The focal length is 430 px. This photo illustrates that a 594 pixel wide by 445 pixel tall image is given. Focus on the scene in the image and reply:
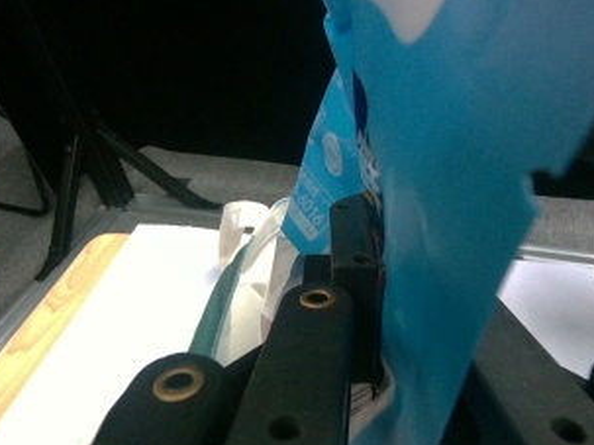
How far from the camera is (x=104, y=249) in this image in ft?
1.689

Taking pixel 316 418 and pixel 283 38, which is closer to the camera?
pixel 316 418

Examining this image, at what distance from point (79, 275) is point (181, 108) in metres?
0.964

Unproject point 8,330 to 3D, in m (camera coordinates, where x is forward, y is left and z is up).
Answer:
(1.183, 0.762, -0.286)

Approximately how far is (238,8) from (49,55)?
523 mm

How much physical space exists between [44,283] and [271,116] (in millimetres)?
825

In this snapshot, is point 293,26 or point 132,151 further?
point 132,151

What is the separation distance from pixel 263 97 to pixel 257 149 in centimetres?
19.7

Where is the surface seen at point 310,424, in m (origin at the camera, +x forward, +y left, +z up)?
(0.050, -0.002, -0.024)

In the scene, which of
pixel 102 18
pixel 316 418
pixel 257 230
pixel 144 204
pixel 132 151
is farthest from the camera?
pixel 144 204

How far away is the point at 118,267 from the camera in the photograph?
469mm

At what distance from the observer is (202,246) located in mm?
483

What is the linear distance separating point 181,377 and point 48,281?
1.429 metres

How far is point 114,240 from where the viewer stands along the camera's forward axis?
1.728 ft

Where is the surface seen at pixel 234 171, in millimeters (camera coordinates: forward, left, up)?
(1550, 222, 183)

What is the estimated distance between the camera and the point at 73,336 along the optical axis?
1.346 ft

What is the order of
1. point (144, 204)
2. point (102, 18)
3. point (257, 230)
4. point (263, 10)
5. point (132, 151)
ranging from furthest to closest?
1. point (144, 204)
2. point (132, 151)
3. point (102, 18)
4. point (263, 10)
5. point (257, 230)

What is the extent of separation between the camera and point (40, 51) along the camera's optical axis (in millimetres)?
1161

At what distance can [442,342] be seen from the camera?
0.060 metres

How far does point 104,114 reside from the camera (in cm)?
138.7

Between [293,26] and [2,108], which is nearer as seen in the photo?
[293,26]

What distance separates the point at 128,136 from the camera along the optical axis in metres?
1.471

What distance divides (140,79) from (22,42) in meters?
0.294
